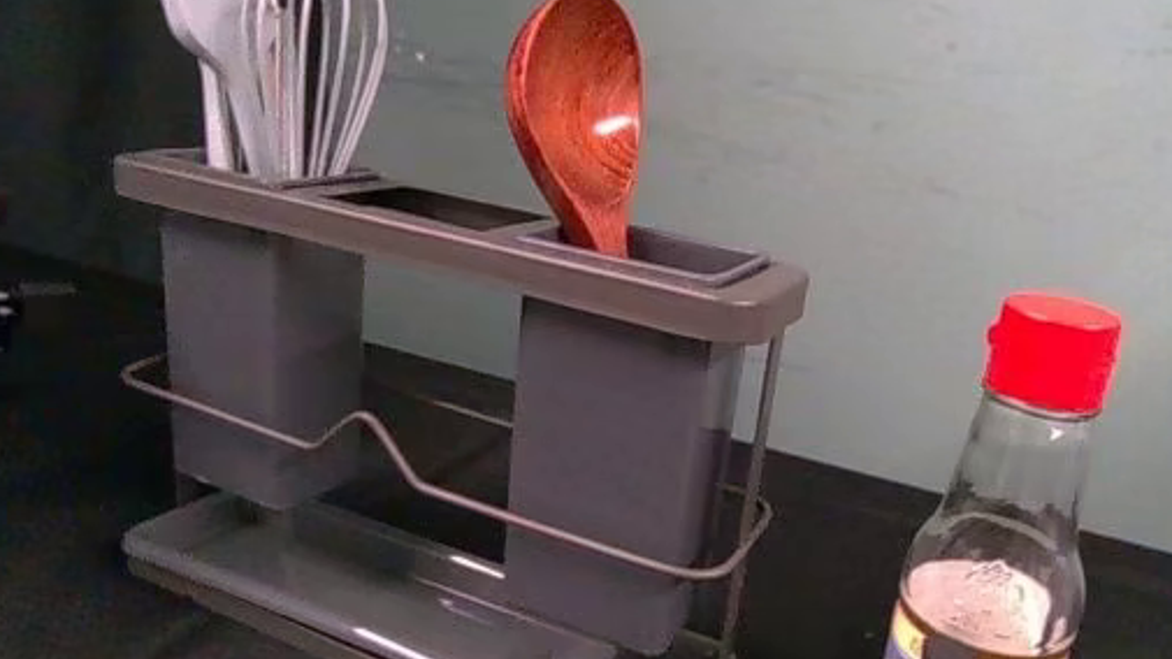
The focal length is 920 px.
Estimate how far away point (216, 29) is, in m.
0.299
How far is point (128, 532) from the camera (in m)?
0.346
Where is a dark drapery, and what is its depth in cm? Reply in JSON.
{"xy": [59, 68], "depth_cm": 78.6}
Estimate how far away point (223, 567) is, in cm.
34.1
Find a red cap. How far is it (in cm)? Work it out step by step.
Position in the image: (1054, 344)
Edges: (990, 340), (1113, 365)
Size in the image = sqrt((1113 - 990)**2 + (365 - 340)**2) = 126 px
Physical size ~ 2.8 cm
Depth = focal length * physical size / size in the image = 920 * 2.8 / 126 = 20.4 cm
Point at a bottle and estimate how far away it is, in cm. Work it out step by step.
Position in the image: (992, 576)
Edges: (905, 565), (1082, 609)
Size in the image = sqrt((1082 - 905)**2 + (609 - 565)**2) = 182 px
Physical size ~ 4.4 cm
Depth = focal length * physical size / size in the image = 920 * 4.4 / 182 = 22.2 cm
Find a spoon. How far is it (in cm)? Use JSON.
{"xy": [574, 91], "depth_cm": 27.4}
